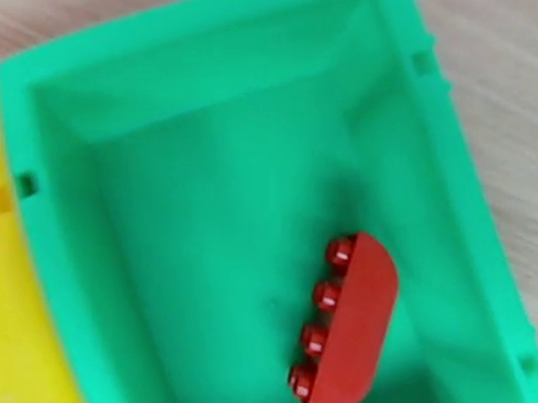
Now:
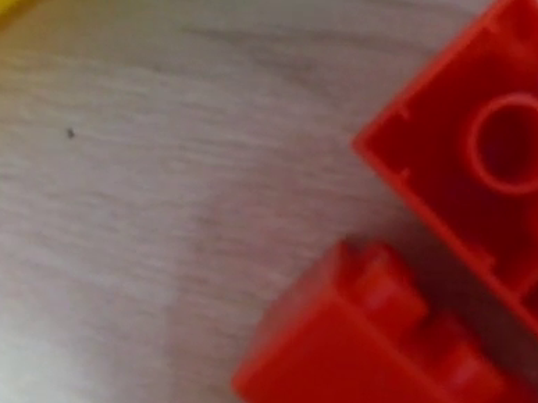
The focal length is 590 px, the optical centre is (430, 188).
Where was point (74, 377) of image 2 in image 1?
out of view
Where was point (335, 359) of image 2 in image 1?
out of view
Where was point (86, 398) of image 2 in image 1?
out of view
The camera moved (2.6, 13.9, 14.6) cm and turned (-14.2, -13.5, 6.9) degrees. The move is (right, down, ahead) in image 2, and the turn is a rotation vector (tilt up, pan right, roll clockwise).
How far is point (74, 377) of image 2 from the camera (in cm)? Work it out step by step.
Same point in image 1: out of view, so can't triangulate
Depth by eye ≈ 9.4 cm
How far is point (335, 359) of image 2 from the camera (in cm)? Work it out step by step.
Same point in image 1: out of view, so can't triangulate
Depth by eye ≈ 6.8 cm
